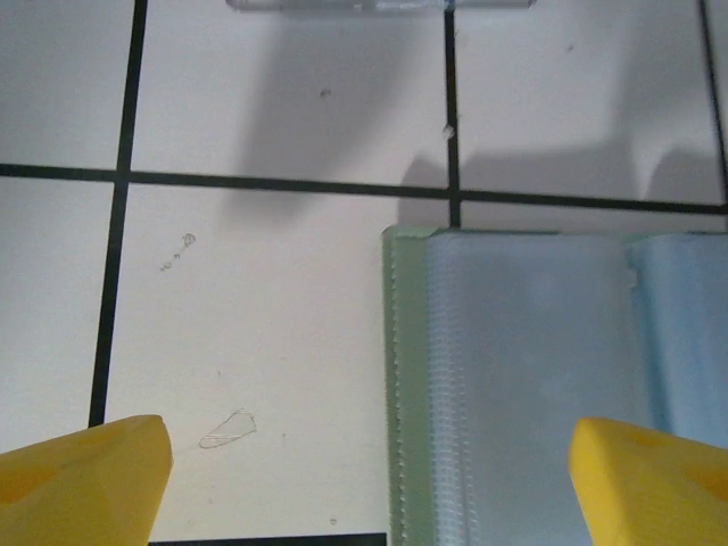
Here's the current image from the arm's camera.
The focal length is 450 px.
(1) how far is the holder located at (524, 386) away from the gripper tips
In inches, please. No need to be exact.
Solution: 2 in
